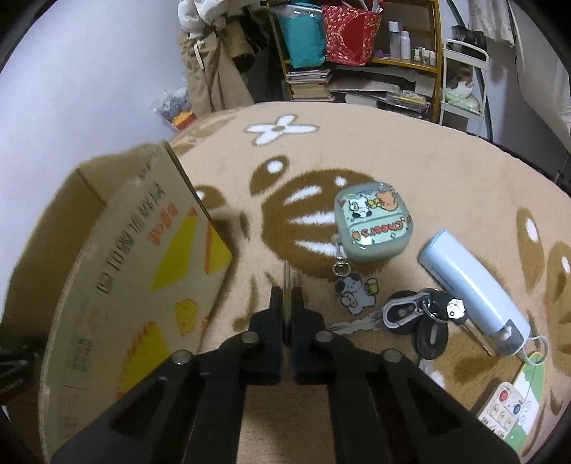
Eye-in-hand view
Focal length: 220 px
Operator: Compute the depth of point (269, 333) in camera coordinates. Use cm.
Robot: 8.5
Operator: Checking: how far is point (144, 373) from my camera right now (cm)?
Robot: 8.3
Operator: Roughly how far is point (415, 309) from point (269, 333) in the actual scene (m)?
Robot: 0.094
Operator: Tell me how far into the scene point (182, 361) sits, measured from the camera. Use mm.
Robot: 63
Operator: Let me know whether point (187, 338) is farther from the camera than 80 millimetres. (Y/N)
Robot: Y
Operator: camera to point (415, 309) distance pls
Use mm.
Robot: 116
